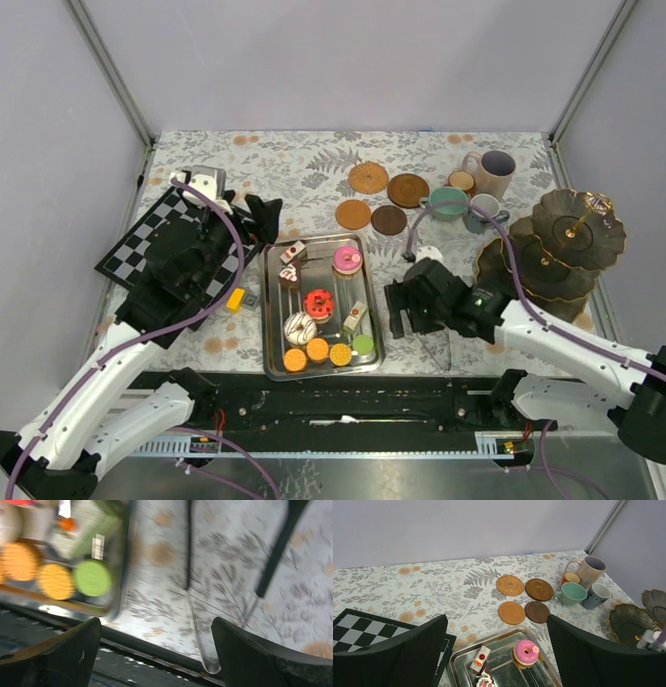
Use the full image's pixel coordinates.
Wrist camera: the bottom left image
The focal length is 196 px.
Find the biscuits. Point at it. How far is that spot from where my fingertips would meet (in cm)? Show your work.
Where the fingertips would meet: pixel (156, 622), depth ~ 14.9 cm
Biscuits: pixel (20, 561), depth ~ 23.9 cm
Ahead = object depth - fingertip depth = 23.9 - 14.9 = 9.0 cm
Right of the fingertips ~ -16.8 cm
Down from the fingertips ~ -6.3 cm
Straight-line distance = sqrt(ahead**2 + right**2 + down**2) = sqrt(9.0**2 + (-16.8)**2 + (-6.3)**2) = 20.1 cm
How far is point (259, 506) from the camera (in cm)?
19.0
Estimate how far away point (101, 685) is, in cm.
29.6
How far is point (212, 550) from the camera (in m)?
0.21
